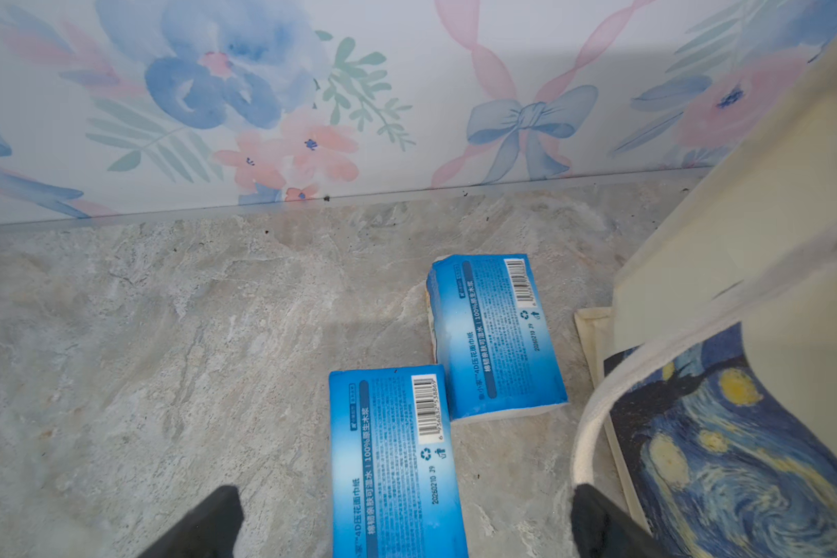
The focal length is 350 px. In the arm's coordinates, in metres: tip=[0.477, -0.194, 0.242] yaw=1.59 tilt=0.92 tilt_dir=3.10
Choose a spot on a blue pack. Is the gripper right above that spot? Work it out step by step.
Blue pack: at (399, 533)
Going straight down, the gripper lands at: (388, 487)
Error right in the picture: about 0.008 m
Error up in the picture: about -0.024 m
Picture right, in the arm's axes = (cos(yaw), sin(yaw)) = (cos(1.59), sin(1.59)) = (-0.019, 1.000)
Picture up, in the arm's axes = (-sin(yaw), cos(yaw)) = (-1.000, -0.019)
Move = error right * picture right + error up * picture up = 0.008 * (-0.019, 1.000) + (-0.024) * (-1.000, -0.019) = (0.024, 0.008) m
Target = tip + move = (0.477, -0.194) + (0.024, 0.008) = (0.501, -0.186) m
Length of the move = sqrt(0.024^2 + 0.008^2) = 0.025 m
Lined up (within 0.02 m)? 0.025 >= 0.02, so no
